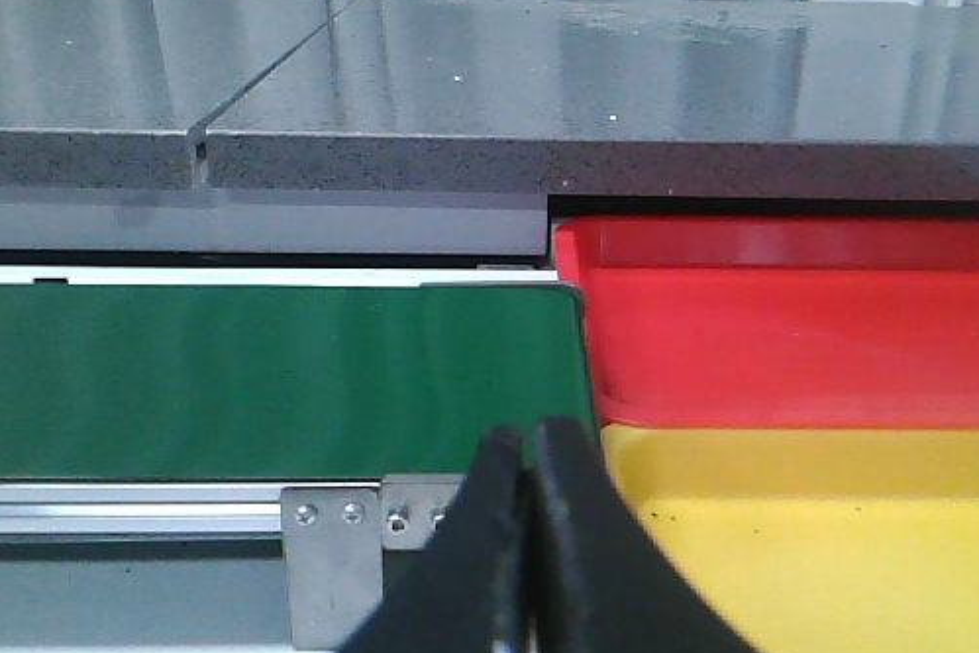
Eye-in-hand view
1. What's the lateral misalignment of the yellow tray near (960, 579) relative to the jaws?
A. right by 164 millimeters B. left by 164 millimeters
A
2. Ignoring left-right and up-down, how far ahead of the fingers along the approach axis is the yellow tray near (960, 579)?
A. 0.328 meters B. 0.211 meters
B
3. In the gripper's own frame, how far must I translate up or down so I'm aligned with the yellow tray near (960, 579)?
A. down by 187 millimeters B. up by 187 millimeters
A
